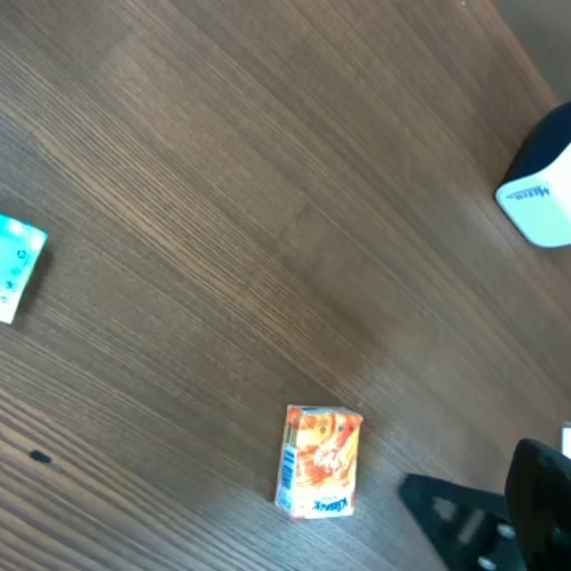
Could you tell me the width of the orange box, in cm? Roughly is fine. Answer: 5
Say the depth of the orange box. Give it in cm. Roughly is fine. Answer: 35
